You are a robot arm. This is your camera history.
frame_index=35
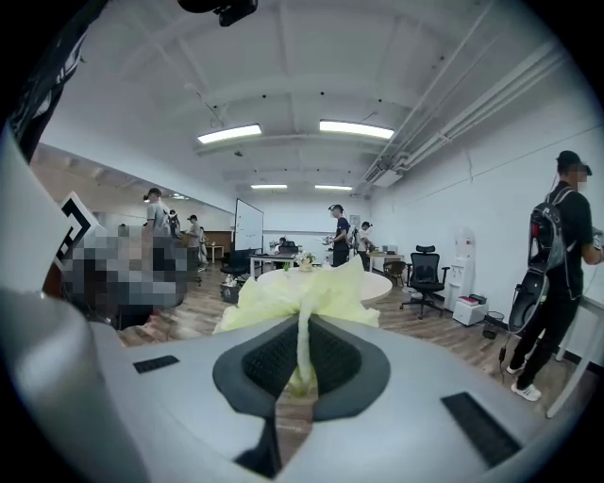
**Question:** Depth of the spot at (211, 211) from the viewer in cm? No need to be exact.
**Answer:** 498 centimeters

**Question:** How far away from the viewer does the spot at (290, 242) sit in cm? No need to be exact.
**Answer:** 399 centimeters

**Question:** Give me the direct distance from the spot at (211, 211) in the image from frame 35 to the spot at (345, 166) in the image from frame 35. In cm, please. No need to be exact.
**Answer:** 521 centimeters

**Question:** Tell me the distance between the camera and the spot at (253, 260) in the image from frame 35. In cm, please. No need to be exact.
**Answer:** 255 centimeters

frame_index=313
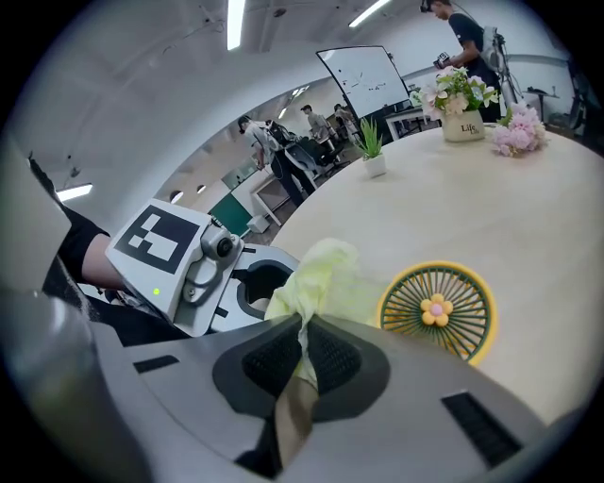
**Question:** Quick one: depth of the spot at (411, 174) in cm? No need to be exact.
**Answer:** 24 centimeters

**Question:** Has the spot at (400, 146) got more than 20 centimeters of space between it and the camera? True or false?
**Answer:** true

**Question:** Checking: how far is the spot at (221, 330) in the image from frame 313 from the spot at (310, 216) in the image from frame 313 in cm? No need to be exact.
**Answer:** 31 centimeters

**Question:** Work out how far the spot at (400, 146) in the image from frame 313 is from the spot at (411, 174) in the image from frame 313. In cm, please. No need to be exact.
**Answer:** 26 centimeters

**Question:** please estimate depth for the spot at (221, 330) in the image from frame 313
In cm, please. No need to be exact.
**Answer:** 9 centimeters

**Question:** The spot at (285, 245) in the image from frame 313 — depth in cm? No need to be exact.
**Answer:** 32 centimeters

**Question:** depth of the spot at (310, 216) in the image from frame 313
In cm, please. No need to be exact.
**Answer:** 36 centimeters

